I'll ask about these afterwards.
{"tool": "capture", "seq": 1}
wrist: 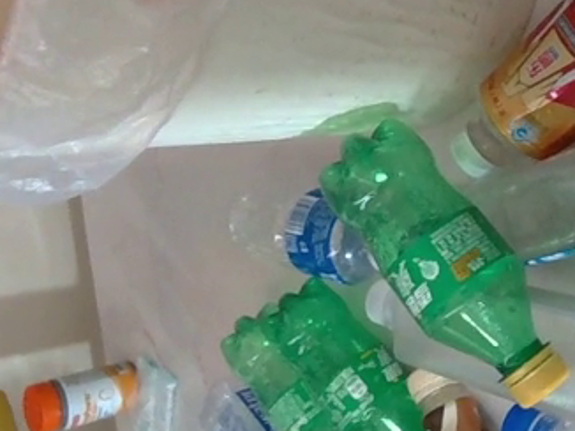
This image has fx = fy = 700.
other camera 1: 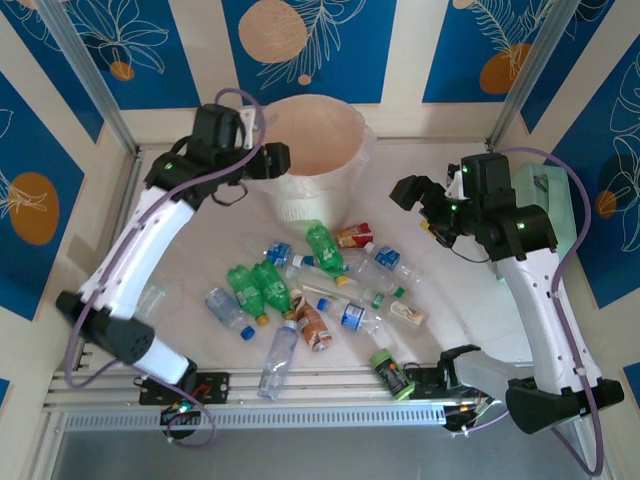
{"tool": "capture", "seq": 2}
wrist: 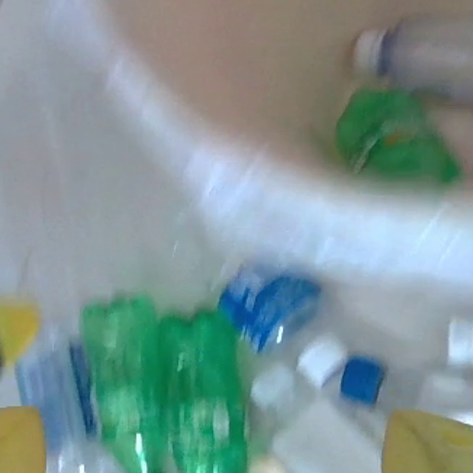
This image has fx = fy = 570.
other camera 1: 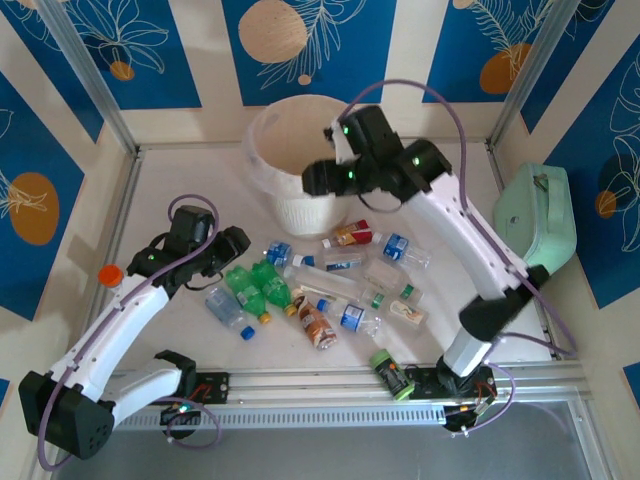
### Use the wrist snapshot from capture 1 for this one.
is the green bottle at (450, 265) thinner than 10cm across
Yes

